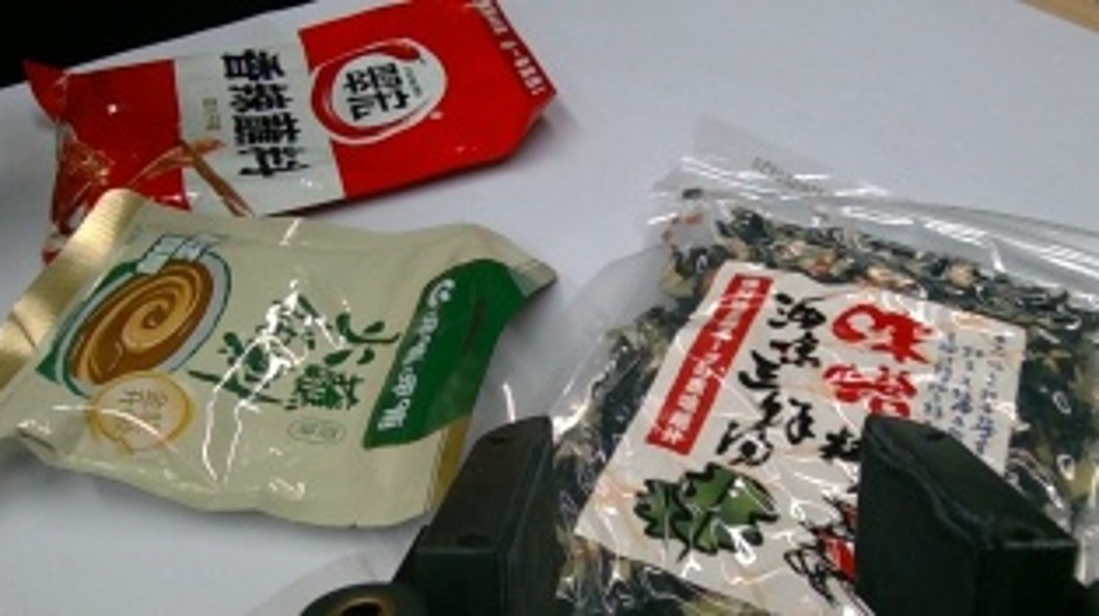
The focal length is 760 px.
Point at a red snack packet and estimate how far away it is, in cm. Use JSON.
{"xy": [264, 131], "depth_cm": 33.4}
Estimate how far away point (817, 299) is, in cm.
24.8
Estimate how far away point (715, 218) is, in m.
0.281
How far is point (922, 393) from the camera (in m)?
0.219
